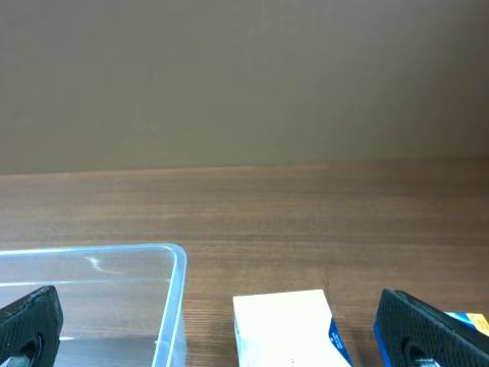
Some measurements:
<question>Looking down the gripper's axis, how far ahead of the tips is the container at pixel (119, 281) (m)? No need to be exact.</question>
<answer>Estimated 0.15 m.</answer>
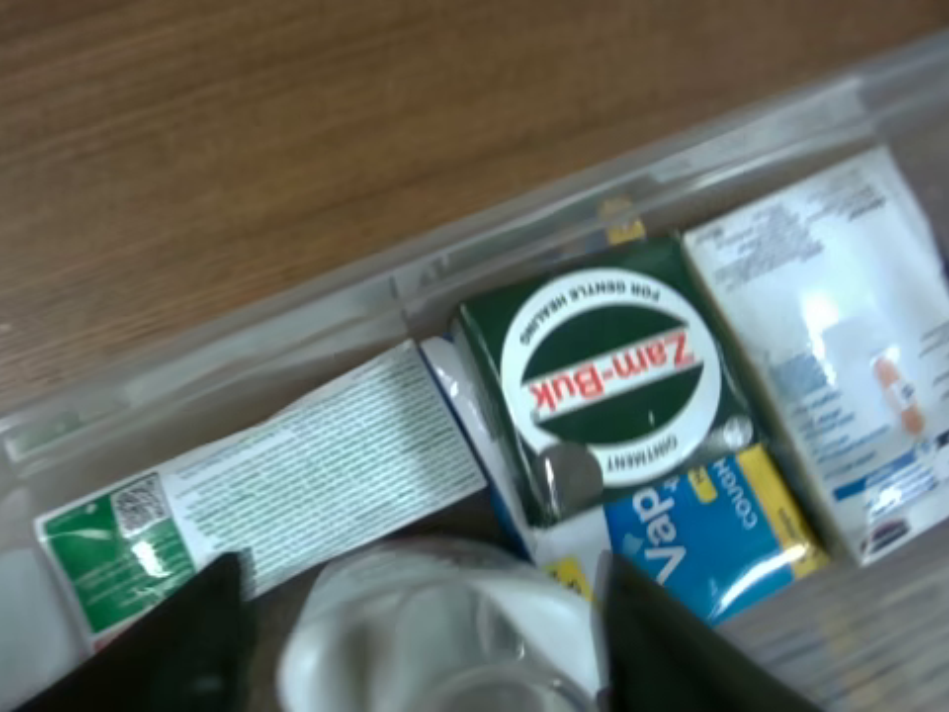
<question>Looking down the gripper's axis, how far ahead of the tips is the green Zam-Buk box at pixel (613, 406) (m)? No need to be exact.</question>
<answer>Estimated 0.07 m.</answer>
